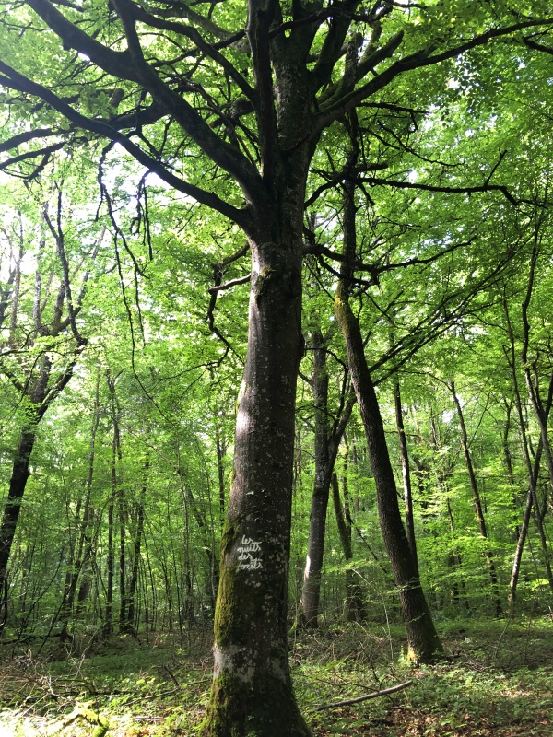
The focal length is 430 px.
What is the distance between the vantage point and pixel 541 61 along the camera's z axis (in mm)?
6227

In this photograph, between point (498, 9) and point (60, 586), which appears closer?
point (498, 9)

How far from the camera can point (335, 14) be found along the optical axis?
2963 millimetres

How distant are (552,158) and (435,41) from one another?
14.7 ft

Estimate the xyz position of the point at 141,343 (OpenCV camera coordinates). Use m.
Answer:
(-3.20, -0.60, 10.30)

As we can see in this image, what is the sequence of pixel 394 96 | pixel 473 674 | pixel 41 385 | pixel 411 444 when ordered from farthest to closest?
pixel 411 444 → pixel 41 385 → pixel 394 96 → pixel 473 674

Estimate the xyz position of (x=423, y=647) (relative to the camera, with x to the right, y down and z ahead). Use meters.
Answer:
(1.78, 3.38, 5.27)

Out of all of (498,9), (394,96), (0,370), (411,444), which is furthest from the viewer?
(411,444)

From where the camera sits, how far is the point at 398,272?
29.3 ft

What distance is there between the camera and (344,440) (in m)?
17.4

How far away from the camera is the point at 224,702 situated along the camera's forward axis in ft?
7.21

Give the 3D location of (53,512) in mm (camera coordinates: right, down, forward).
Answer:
(-5566, 3607, 10875)

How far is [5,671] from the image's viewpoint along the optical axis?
675cm

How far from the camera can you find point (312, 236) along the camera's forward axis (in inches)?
188

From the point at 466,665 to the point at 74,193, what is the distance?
30.2 feet

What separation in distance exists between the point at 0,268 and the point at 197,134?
46.4ft

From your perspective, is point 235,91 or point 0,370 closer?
point 235,91

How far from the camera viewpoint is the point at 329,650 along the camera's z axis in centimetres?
578

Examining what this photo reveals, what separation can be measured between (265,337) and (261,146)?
4.57ft

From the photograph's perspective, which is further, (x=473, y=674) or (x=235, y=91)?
(x=235, y=91)

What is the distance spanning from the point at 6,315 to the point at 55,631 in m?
9.65

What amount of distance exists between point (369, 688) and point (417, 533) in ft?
53.2

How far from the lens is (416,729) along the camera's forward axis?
3.03 meters
